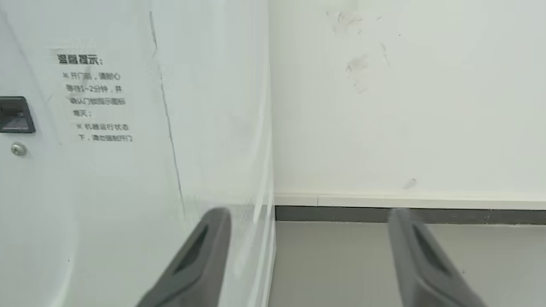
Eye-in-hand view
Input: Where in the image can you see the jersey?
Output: no jersey in this image
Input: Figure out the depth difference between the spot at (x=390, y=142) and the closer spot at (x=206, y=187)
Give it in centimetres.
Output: 56.8 centimeters
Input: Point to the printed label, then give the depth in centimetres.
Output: (x=96, y=99), 22.1 centimeters
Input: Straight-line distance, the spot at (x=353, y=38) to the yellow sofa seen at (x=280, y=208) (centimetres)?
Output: can't see any yellow sofa
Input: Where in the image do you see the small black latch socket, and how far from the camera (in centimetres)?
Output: (x=9, y=114), 25.3 centimeters
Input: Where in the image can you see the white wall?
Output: (x=436, y=70)
